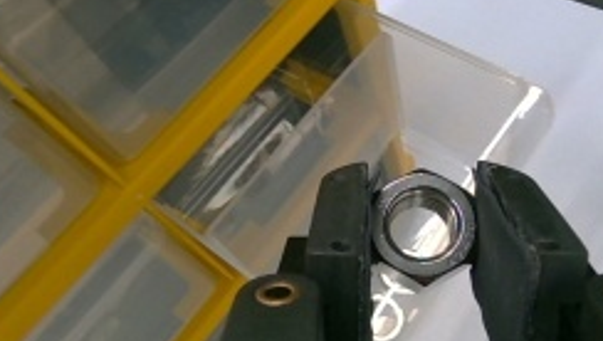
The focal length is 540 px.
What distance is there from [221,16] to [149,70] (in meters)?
0.03

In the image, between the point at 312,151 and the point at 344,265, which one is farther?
the point at 312,151

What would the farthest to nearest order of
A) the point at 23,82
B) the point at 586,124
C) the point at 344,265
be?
the point at 586,124 > the point at 23,82 > the point at 344,265

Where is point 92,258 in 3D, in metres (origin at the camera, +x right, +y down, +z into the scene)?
(-0.069, 0.030, 0.190)

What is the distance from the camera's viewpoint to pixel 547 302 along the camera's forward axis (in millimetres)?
70

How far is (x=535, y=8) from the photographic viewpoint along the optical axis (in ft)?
1.49

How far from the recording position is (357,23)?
241mm

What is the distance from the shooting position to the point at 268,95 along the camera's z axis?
0.25m

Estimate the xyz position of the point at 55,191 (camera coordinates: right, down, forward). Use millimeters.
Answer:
(-77, 7, 180)

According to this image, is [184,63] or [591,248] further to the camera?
[591,248]

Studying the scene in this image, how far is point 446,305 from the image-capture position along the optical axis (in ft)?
1.14

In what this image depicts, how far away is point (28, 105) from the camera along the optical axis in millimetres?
155

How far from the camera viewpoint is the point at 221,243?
0.20 metres

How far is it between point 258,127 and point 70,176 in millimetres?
89

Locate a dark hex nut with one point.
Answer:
(421, 223)

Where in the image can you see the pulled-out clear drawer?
(463, 105)

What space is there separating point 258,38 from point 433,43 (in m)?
0.07

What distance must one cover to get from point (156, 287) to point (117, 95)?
93 millimetres

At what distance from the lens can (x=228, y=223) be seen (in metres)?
0.20
